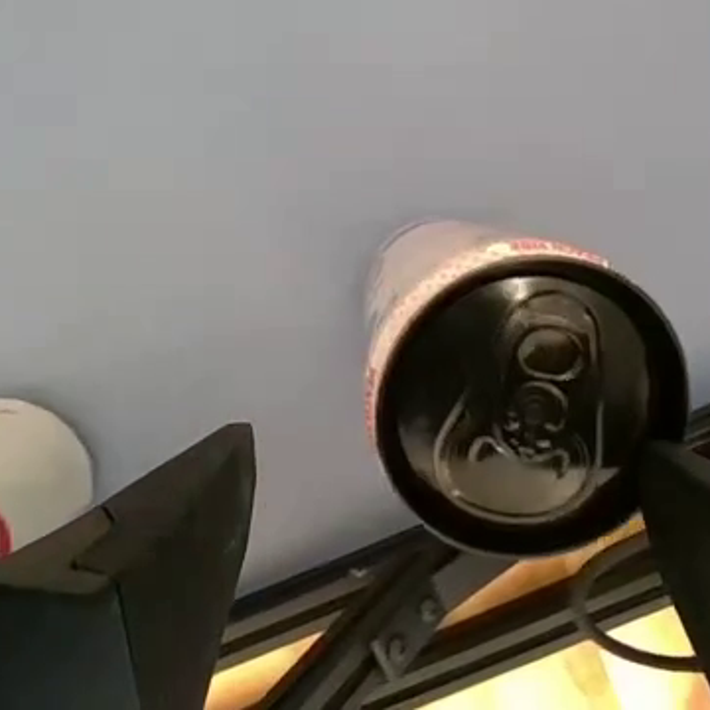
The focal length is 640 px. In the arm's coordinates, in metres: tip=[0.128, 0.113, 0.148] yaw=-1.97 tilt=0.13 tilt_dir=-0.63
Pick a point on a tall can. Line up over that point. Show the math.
Tall can: at (525, 365)
Where the gripper would land: (461, 466)
Gap right in the image: about 0.011 m
Gap up in the image: about 0.019 m
Image right, in the arm's axes = (cos(yaw), sin(yaw)) = (cos(-1.97), sin(-1.97)) = (-0.389, -0.921)
Image up, in the arm's axes = (-sin(yaw), cos(yaw)) = (0.921, -0.389)
Move = gap right * image right + gap up * image up = 0.011 * (-0.389, -0.921) + 0.019 * (0.921, -0.389) = (0.013, -0.018) m
New position = tip + move = (0.128, 0.113) + (0.013, -0.018) = (0.141, 0.095) m
Distance to move = sqrt(0.013^2 + (-0.018)^2) = 0.022 m
Lined up before the move (within 0.02 m)? 0.022 >= 0.02, so no
